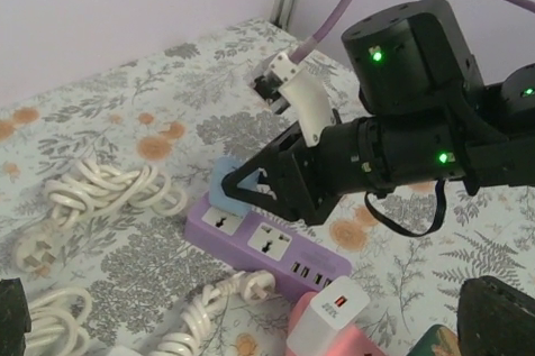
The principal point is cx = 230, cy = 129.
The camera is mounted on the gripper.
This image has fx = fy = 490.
Input: What is the 3D position of the white charger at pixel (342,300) relative to the camera, given as x, y, z in millimetres with axes x right, y up, z forward?
Output: (82, -125, 355)
Input: x, y, z in millimetres of the light blue plug relative to the camera (x right, y up, z forward)?
Output: (0, -71, 461)
